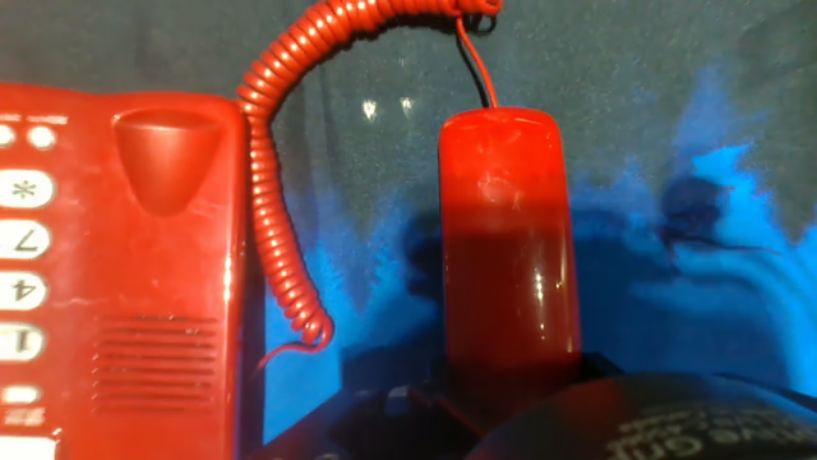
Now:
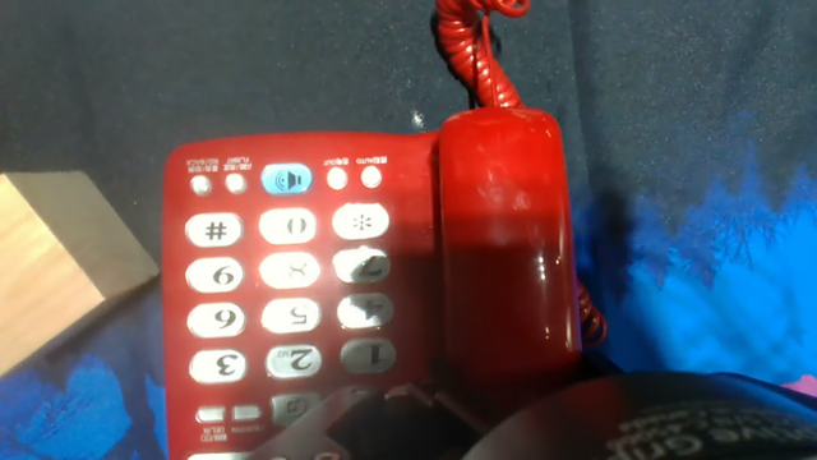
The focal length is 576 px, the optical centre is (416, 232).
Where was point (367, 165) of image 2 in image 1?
[39, 124]
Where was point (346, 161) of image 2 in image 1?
[17, 117]
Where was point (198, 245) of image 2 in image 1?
out of view
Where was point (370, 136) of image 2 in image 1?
[52, 91]
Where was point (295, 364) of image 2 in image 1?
out of view
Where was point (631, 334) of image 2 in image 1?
[378, 344]
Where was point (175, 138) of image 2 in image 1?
out of view
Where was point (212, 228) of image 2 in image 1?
out of view
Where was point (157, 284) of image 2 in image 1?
out of view
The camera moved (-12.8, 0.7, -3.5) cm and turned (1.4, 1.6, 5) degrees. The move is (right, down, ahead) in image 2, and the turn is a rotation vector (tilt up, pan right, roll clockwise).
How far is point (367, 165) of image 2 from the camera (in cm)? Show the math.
Match in image 1: (39, 124)
Lens distortion: small
Corrected for the turn = (39, 124) rotated by (-1.4, -1.6, -5) degrees = (9, 171)
Shift in x = 9 - 367 = -358 px
Pixels from centre = 9 - 416 = -407 px
Depth = (focal length * move right - pixels from centre * move ahead) / shift = (576 * (-12.8) - (-407) * (-3.5)) / (-358) = (-7372.8 - 1424.5) / (-358) = -8797.3 / (-358) = 24.6 cm
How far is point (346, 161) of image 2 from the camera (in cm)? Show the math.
Match in image 1: (17, 117)
Lens distortion: small
Corrected for the turn = (17, 117) rotated by (-1.4, -1.6, -5) degrees = (-14, 166)
Shift in x = -14 - 346 = -360 px
Pixels from centre = -14 - 416 = -430 px
Depth = (focal length * move right - pixels from centre * move ahead) / shift = (576 * (-12.8) - (-430) * (-3.5)) / (-360) = (-7372.8 - 1505) / (-360) = -8877.8 / (-360) = 24.7 cm
